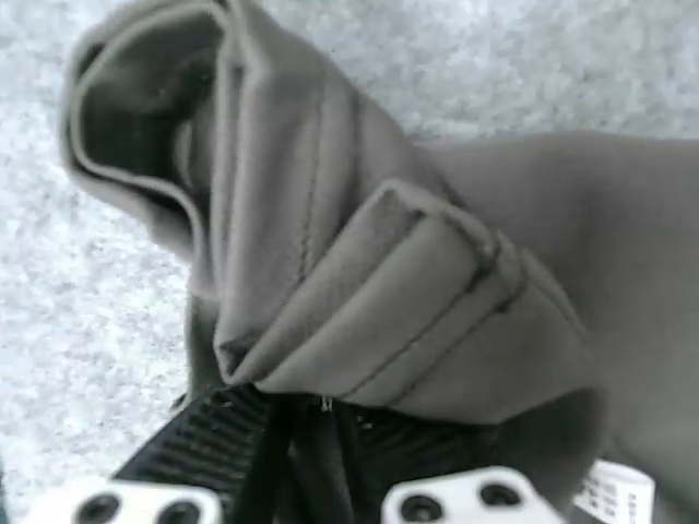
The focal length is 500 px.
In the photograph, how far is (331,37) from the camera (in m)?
0.096

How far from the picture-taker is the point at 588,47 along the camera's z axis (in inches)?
3.77

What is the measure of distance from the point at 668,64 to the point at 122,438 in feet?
0.512

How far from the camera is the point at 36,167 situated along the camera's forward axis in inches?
4.21

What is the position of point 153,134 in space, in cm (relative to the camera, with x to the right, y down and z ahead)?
(-3.7, -2.5, 10.0)

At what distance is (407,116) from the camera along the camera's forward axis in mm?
101

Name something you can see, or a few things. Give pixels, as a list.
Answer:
- cloth (382, 272)

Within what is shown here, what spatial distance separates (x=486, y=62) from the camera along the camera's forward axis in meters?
0.097

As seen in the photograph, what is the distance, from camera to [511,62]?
0.097 metres

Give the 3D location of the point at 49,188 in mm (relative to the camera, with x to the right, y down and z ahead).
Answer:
(-63, -15, 109)

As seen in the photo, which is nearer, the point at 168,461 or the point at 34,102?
the point at 168,461

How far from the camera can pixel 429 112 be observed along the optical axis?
0.331ft

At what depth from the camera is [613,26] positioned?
94 millimetres

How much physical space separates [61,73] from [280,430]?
84 millimetres

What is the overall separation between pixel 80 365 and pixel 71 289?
2.2cm

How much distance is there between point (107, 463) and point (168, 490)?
80mm
